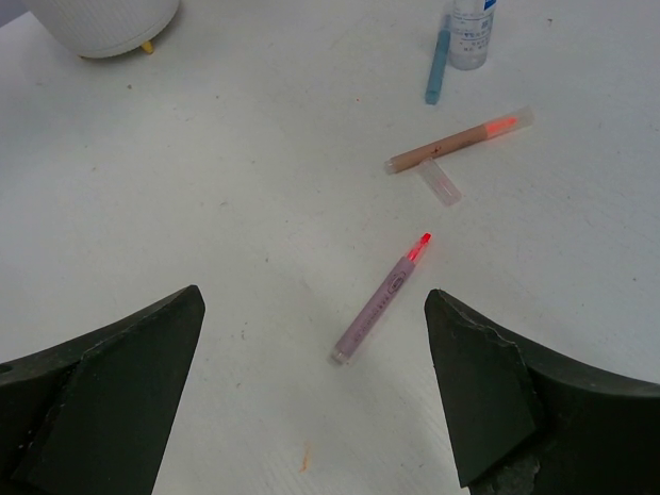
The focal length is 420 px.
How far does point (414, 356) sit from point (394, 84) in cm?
23.7

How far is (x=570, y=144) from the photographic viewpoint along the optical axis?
1.013 feet

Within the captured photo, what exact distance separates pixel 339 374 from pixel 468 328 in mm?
166

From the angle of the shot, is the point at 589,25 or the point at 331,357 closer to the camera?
the point at 331,357

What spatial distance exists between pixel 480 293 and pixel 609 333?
0.249 feet

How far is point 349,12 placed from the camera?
42.4cm

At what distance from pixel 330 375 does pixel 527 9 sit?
37.1cm

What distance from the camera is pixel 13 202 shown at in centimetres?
38.0

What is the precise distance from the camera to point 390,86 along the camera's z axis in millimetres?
366

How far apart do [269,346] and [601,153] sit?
27.3cm

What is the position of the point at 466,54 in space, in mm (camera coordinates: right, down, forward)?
(114, -161, 348)

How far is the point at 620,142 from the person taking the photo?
0.302m

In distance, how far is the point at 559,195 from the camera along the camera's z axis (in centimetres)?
29.1

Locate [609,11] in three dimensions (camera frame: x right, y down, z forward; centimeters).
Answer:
(24.5, -20.7, 36.4)

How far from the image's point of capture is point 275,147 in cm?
35.7

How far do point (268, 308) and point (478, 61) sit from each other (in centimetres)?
26.9

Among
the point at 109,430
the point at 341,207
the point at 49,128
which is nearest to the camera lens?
the point at 109,430

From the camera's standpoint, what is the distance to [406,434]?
0.779ft

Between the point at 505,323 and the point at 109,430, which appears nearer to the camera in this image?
the point at 109,430

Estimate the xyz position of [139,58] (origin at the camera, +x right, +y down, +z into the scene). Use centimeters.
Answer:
(-20.6, -20.5, 45.0)

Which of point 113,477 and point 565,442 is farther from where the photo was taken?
point 113,477

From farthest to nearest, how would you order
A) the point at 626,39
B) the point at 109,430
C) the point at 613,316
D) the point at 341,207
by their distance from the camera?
1. the point at 626,39
2. the point at 341,207
3. the point at 613,316
4. the point at 109,430

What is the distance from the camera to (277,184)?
0.337 meters
